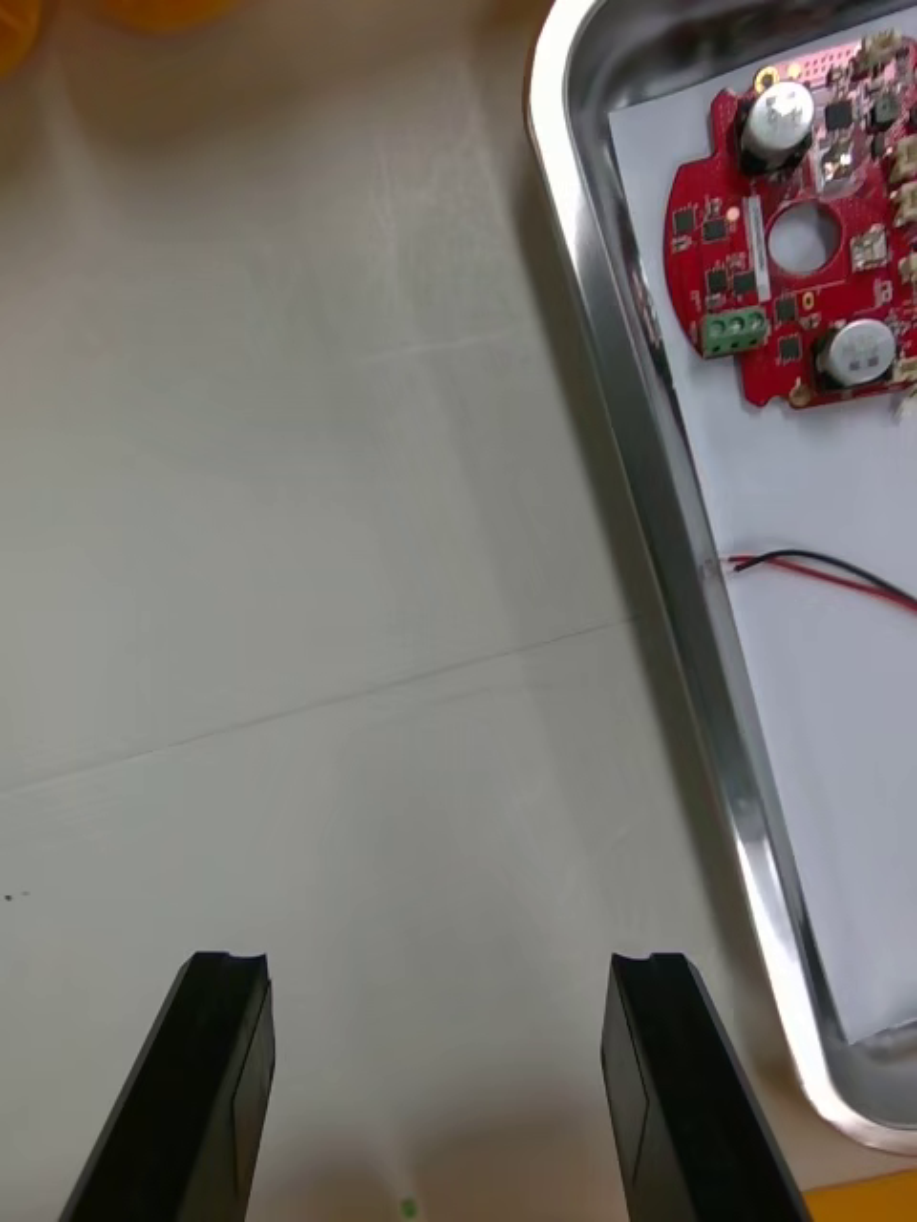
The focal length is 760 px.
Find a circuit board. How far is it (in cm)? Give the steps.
Pixel: (805, 251)
Edge pixels: (790, 62), (790, 403)
Size in pixels = 403 - 62 = 341 px
Actual size ≈ 8.7 cm
Distance from the camera = focal length · actual size / size in pixels = 760 · 8.7 / 341 = 19.4 cm
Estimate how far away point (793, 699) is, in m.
0.236
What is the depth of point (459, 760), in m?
0.240
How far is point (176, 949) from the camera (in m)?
0.254
